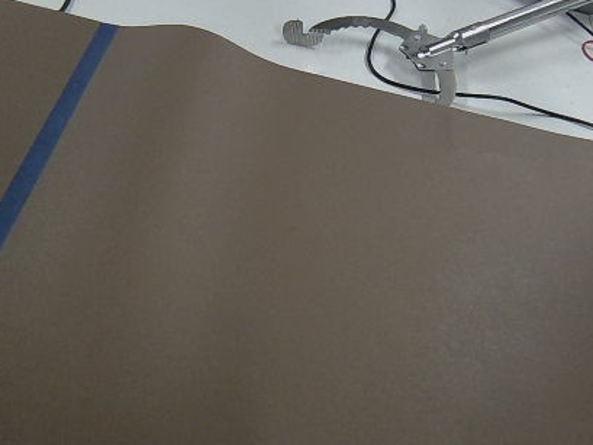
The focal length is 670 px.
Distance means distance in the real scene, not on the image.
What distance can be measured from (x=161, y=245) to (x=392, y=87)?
324mm

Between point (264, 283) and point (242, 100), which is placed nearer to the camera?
point (264, 283)

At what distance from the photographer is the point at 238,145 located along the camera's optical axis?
1.125ft

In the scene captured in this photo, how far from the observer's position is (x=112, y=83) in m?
0.35

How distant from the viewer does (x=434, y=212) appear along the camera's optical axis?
1.114ft

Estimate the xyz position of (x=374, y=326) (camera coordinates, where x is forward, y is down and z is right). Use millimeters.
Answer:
(291, 45, 34)

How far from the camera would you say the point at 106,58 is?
0.36 meters

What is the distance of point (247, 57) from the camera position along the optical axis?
386 millimetres

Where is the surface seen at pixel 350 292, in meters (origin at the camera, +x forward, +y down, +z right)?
(0.300, 0.031, 0.024)

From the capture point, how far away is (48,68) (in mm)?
352

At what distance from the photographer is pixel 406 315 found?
0.977 ft

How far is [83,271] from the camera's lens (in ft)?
0.93

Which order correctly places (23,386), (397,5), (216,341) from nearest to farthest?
1. (23,386)
2. (216,341)
3. (397,5)

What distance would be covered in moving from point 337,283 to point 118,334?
9.5 cm

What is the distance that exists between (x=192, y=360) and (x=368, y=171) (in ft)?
0.46

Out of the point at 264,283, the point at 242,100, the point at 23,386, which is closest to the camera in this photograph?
the point at 23,386

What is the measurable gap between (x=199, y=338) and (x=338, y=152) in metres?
0.13

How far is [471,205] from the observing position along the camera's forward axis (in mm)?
348

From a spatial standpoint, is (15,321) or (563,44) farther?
(563,44)

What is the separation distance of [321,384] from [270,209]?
9.0 centimetres

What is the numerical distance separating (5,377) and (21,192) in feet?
0.28

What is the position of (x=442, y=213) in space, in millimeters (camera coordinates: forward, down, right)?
(340, -4, 75)

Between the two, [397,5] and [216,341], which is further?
[397,5]
